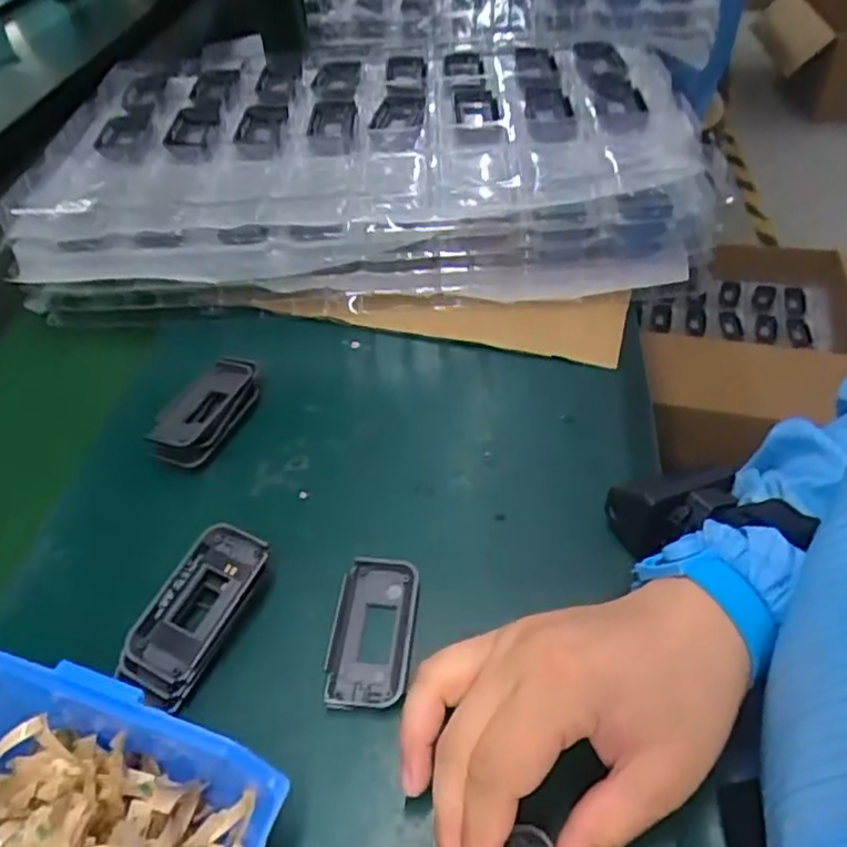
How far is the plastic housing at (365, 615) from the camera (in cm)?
33.9
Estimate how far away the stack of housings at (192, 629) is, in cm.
34.4
